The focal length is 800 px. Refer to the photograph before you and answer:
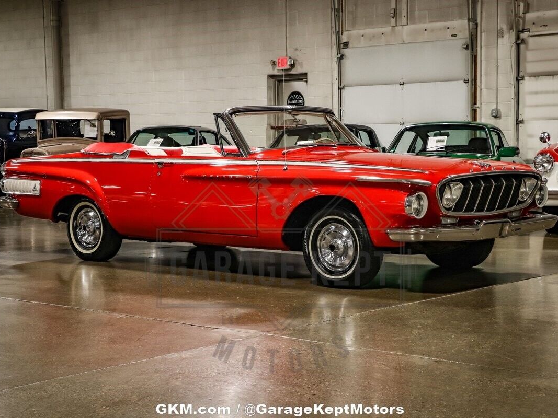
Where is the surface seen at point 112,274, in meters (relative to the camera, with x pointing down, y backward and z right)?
(0.59, -7.23, -1.51)

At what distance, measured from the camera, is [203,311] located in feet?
18.3

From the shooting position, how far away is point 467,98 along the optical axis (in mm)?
16272

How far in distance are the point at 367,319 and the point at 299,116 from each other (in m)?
2.66

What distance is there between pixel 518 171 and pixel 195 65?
14.0m

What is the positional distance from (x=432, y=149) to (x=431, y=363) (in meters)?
6.88

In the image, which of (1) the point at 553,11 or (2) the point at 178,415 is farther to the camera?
(1) the point at 553,11

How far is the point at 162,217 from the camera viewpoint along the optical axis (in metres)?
7.17

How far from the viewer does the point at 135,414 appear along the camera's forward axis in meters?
3.42

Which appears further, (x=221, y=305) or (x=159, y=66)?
(x=159, y=66)

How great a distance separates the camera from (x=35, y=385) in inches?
152

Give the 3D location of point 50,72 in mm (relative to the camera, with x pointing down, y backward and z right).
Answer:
(-3767, -21983, -6280)

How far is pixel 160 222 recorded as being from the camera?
7.20m

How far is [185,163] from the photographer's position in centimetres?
708

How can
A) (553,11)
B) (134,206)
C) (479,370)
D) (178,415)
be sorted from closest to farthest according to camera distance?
(178,415) < (479,370) < (134,206) < (553,11)

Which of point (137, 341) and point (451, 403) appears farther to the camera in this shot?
point (137, 341)

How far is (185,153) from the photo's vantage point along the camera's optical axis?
728 centimetres

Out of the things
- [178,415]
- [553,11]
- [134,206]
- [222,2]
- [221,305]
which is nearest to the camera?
[178,415]

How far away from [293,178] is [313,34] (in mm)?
12215

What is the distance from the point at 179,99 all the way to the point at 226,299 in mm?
14507

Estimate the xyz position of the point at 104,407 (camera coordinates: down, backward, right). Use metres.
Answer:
(0.87, -3.51, -0.77)

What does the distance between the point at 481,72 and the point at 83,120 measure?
8.06m

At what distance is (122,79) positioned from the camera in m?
20.8
